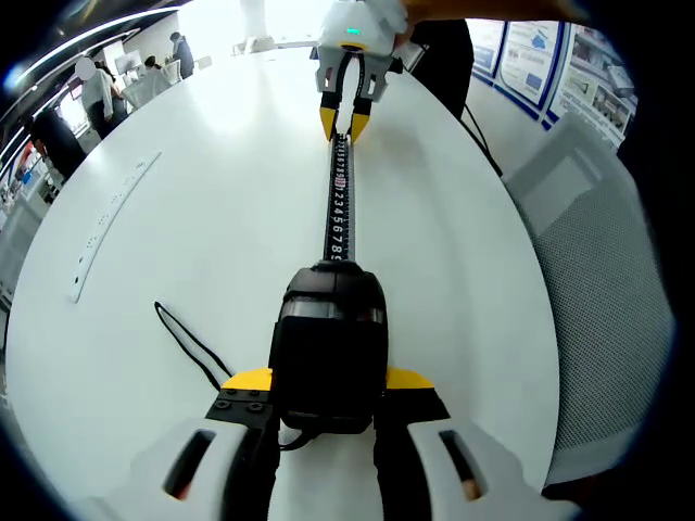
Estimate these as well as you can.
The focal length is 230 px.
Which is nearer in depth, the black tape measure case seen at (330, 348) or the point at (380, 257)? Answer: The black tape measure case seen at (330, 348)
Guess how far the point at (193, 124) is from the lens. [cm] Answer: Roughly 36.0 cm
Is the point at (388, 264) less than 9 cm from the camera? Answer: No
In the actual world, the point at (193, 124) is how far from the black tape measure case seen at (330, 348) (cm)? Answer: Roughly 53.6 cm
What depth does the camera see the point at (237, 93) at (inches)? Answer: Roughly 17.5 in
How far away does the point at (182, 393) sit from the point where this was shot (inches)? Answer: Roughly 4.8 in
